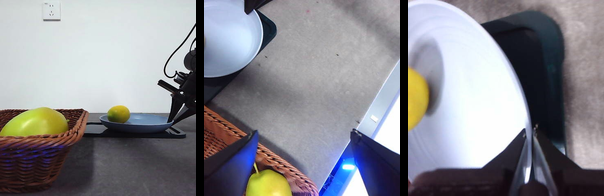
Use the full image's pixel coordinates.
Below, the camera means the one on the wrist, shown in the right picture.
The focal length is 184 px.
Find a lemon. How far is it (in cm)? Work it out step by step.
Location: (410, 100)
Endpoints: (412, 69), (412, 128)
Apparent size = 128 - 69 = 59 px
Actual size ≈ 5.5 cm
Distance from the camera = focal length * actual size / apparent size = 184 * 5.5 / 59 = 17.2 cm
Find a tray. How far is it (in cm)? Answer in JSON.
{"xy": [544, 82], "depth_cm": 13.5}
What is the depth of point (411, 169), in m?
0.20
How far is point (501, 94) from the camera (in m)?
0.15
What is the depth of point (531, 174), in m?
0.15
